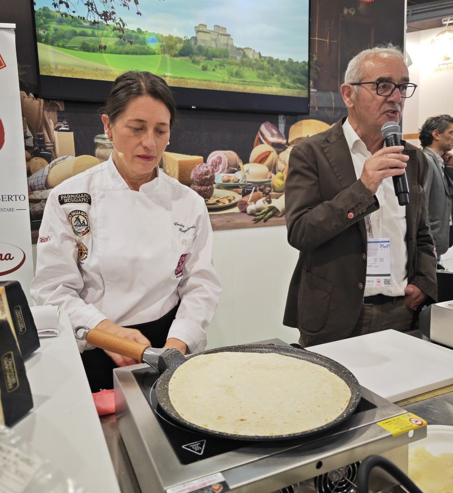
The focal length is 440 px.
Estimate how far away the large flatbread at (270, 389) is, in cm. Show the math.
Edge pixels: (168, 391), (350, 397)
Actual size ≈ 32.1 cm
Apparent size = √((350 - 168)² + (397 - 391)²) = 182 px
Distance from the camera = focal length · actual size / apparent size = 440 · 32.1 / 182 = 77.6 cm
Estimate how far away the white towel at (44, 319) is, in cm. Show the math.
Edge pixels: (44, 305), (44, 337)
Actual size ≈ 6.4 cm
Apparent size = 337 - 305 = 32 px
Distance from the camera = focal length · actual size / apparent size = 440 · 6.4 / 32 = 88.0 cm
